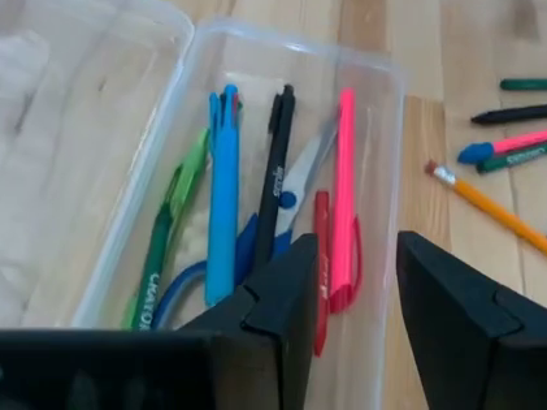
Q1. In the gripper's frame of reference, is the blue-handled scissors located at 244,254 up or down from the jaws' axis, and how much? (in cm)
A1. 5.3 cm down

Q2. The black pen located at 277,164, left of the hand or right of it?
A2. Left

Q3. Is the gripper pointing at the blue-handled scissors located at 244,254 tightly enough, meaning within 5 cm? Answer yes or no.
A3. No

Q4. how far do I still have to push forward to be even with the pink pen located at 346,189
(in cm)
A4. 12.7 cm

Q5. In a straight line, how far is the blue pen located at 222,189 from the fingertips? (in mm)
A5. 128 mm

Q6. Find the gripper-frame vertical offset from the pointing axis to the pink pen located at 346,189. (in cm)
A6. 3.1 cm down

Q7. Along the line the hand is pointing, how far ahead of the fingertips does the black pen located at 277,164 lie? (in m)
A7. 0.131 m

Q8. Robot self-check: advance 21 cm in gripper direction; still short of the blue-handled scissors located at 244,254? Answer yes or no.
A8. No

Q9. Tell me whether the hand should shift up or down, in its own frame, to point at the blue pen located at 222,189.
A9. Down

